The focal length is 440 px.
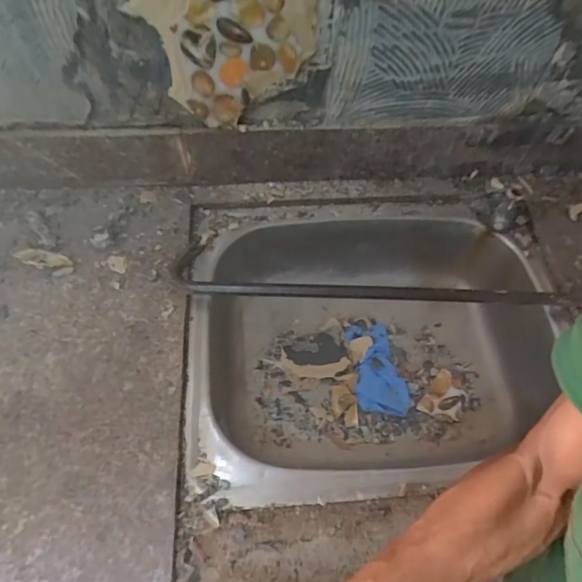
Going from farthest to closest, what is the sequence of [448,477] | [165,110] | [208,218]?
[208,218] > [165,110] > [448,477]

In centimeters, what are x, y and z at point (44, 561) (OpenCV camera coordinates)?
(-25.6, 28.2, 45.4)

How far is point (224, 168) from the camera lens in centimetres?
70.2

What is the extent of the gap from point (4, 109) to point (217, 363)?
482 millimetres

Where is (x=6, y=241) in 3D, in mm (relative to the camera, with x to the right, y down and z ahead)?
(-429, -75, 656)

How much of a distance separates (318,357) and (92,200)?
458 millimetres

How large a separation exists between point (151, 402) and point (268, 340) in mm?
293

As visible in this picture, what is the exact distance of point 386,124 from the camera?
2.174 feet

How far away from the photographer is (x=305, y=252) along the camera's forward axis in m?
0.779

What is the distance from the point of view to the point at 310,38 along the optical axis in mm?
568

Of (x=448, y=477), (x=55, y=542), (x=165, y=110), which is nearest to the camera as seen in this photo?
(x=55, y=542)

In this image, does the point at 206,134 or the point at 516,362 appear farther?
the point at 516,362

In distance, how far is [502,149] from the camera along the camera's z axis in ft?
2.356

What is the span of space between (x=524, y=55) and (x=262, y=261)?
48.9 cm

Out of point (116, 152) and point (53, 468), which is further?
point (116, 152)

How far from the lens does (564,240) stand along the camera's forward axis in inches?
28.08

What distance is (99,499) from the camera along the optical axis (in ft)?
1.594

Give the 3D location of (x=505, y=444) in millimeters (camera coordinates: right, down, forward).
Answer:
(346, 247, 701)

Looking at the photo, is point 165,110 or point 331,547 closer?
point 331,547

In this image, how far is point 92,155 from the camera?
66.0 cm

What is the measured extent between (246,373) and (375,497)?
324mm

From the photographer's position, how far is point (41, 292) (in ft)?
2.016

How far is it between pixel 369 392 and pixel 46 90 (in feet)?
2.153
